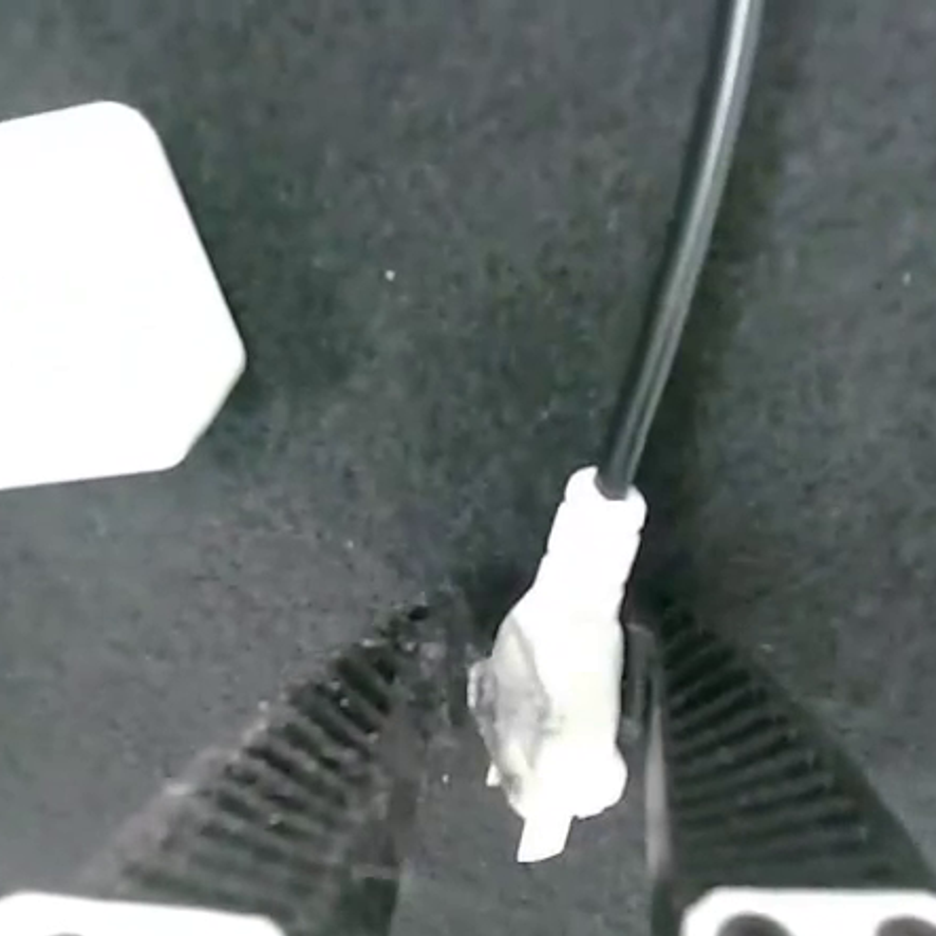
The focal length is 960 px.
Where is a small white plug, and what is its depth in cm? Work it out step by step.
Location: (546, 706)
Edges: (483, 659), (623, 669)
Apparent span = √((623 − 483)² + (669 − 659)²) = 140 px
Real span ≈ 1.7 cm
Distance = focal length × real span / apparent span = 960 × 1.7 / 140 = 11.7 cm
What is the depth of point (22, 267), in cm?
8.1
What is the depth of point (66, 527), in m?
0.119
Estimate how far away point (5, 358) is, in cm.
8.4
